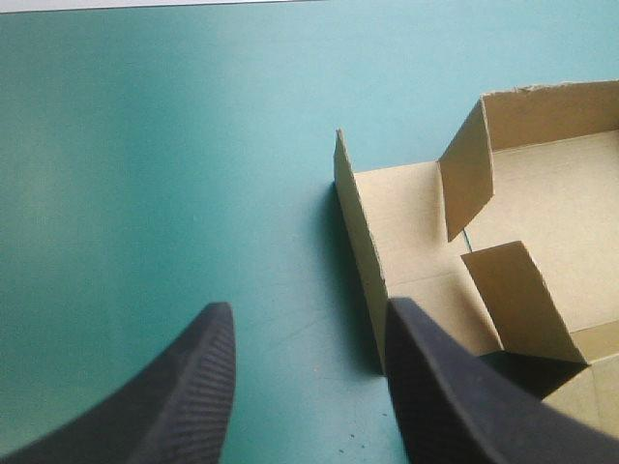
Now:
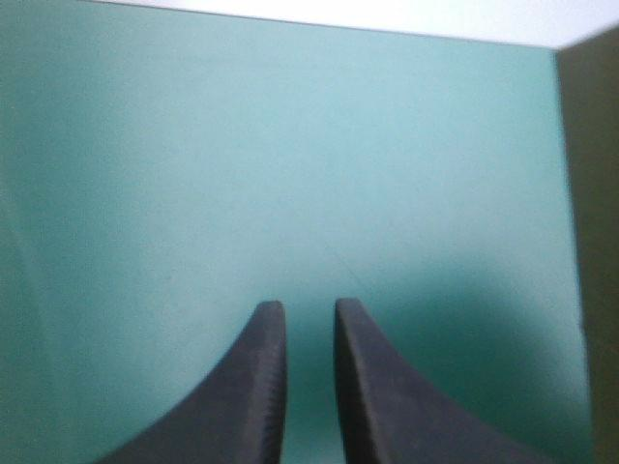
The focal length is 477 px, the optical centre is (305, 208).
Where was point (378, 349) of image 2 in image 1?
on the gripper
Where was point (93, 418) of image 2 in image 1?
[132, 321]
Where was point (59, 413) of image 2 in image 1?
[108, 317]
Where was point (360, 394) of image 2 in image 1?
on the gripper
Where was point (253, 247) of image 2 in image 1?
[259, 193]
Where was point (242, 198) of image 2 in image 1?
[250, 153]
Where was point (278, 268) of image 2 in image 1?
[280, 209]
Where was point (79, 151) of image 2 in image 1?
[121, 125]
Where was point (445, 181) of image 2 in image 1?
[447, 124]
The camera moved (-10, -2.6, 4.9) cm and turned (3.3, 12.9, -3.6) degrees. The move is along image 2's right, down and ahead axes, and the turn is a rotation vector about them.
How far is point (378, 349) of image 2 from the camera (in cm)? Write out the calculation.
Match in image 1: it moves with the camera, so can't triangulate
Estimated depth ≈ 9.0 cm
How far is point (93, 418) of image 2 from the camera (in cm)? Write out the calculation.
Match in image 1: (132, 321)
Lens distortion: small
Corrected for the turn = (132, 321) rotated by (-3.3, -12.9, 3.6) degrees = (-16, 350)
Shift in x = -16 - 93 = -109 px
Pixels from centre = -16 - 305 = -321 px
Depth = (focal length * move right - pixels from centre * move ahead) / shift = (477 * (-10) - (-321) * 4.9) / (-109) = (-4770 - (-1572.9)) / (-109) = -3197.1 / (-109) = 29.3 cm
